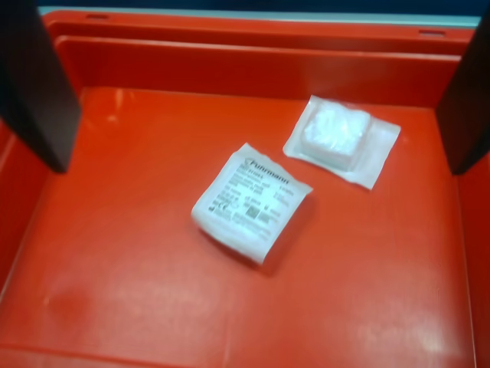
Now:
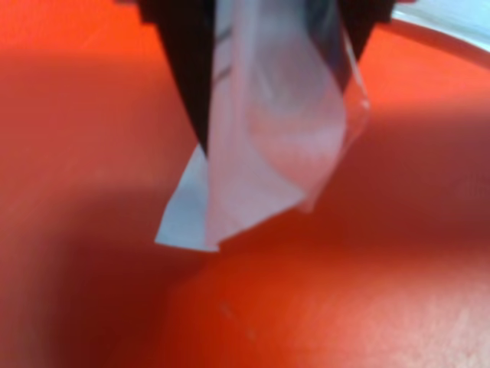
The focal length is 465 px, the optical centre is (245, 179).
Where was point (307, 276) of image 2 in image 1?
[290, 242]
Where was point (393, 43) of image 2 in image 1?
[310, 169]
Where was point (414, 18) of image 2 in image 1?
[315, 161]
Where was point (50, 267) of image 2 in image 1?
[219, 246]
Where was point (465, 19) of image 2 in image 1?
[330, 163]
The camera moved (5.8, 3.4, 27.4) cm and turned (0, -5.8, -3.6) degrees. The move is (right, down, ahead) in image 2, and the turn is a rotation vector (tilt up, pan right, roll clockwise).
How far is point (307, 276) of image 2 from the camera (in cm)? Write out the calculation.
In image 1: (290, 242)
Lens distortion: small
Without the rotation = (290, 242) rotated by (0, 5.8, 3.6) degrees = (334, 247)
Disparity in y = 247 - 276 = -29 px
Pixels from centre = 247 - 179 = 68 px
Depth = (focal length * move down - pixels from centre * move ahead) / disparity = (465 * 3.4 - 68 * 27.4) / (-29) = (1581 - 1863.2) / (-29) = -282.2 / (-29) = 9.7 cm
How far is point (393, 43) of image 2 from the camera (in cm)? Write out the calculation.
In image 1: (310, 169)
Lens distortion: small
Without the rotation = (310, 169) rotated by (0, 5.8, 3.6) degrees = (359, 174)
Disparity in y = 174 - 43 = 131 px
Pixels from centre = 174 - 179 = -5 px
Depth = (focal length * move down - pixels from centre * move ahead) / disparity = (465 * 3.4 - (-5) * 27.4) / 131 = (1581 - (-137)) / 131 = 1718 / 131 = 13.1 cm
